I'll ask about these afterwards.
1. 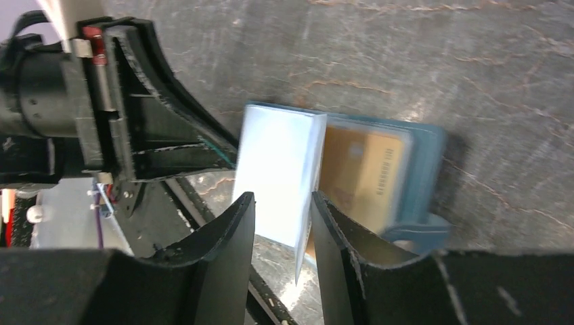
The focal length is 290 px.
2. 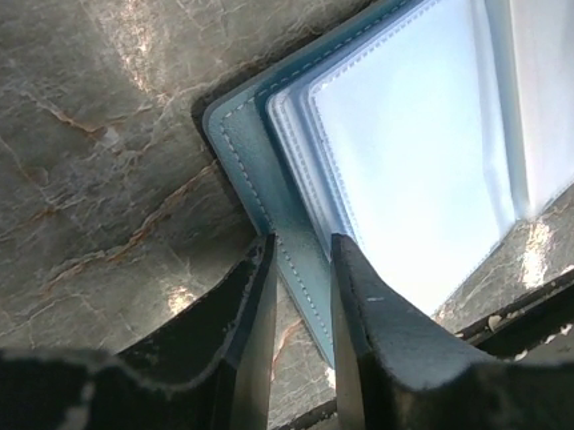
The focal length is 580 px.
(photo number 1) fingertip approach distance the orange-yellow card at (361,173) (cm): 2.3
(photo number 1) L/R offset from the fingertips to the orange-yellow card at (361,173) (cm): right by 4.6
